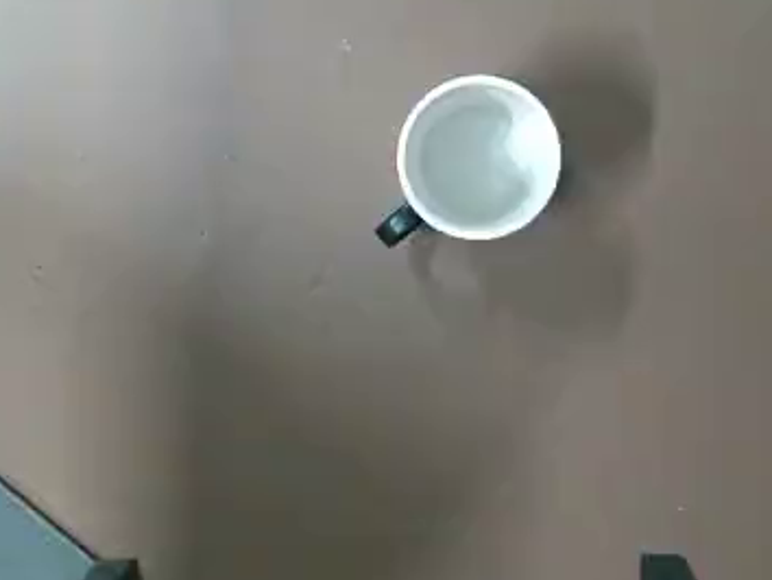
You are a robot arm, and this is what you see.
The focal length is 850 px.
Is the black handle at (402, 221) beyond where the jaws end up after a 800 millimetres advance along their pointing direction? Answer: no
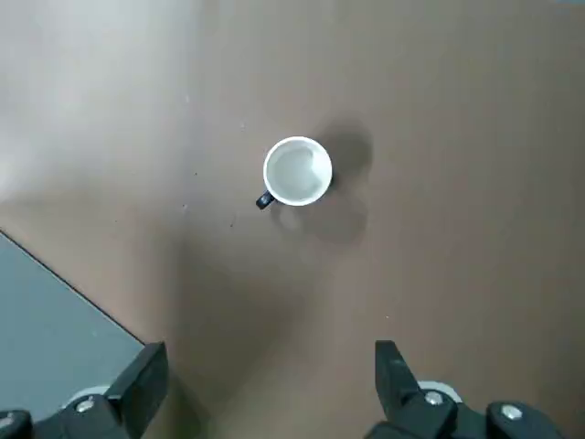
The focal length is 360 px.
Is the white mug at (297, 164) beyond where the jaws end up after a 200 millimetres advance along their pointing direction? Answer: yes
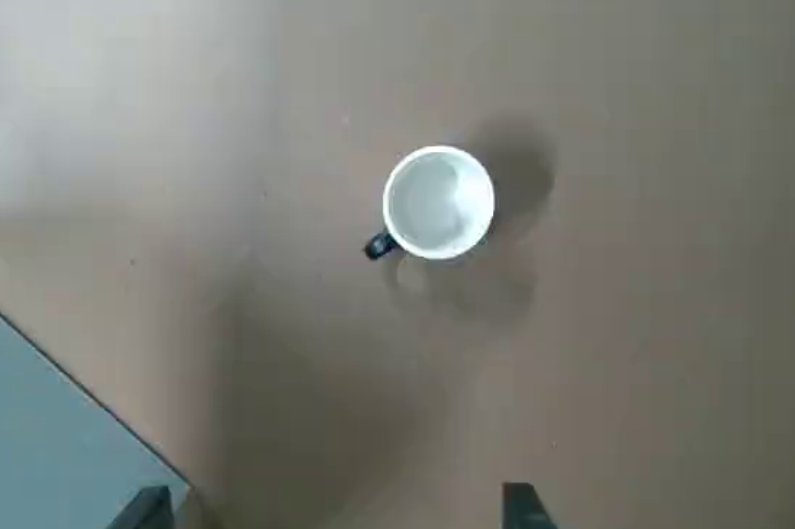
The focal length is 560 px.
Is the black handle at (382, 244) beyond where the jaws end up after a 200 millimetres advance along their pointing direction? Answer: yes
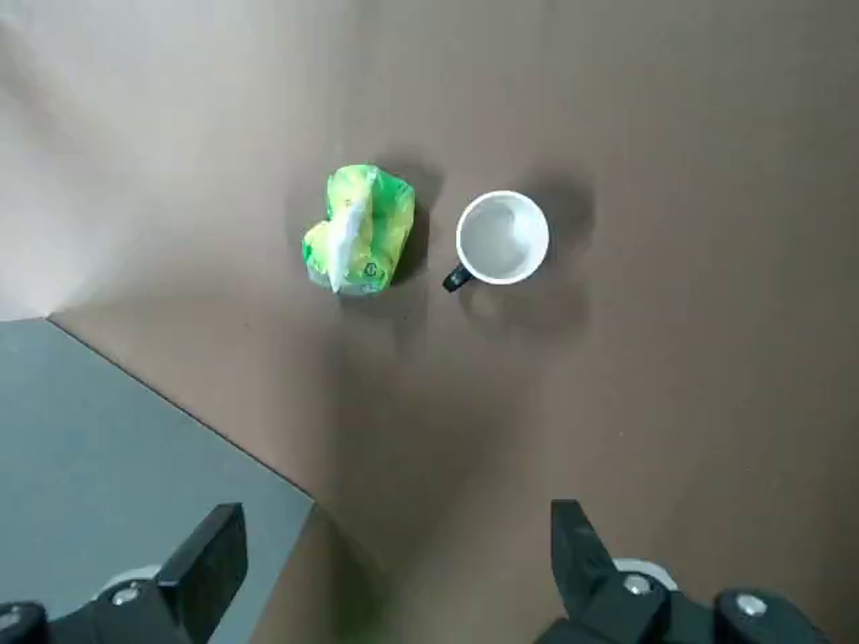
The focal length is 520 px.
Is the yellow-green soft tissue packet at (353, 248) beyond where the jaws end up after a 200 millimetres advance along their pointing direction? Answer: yes
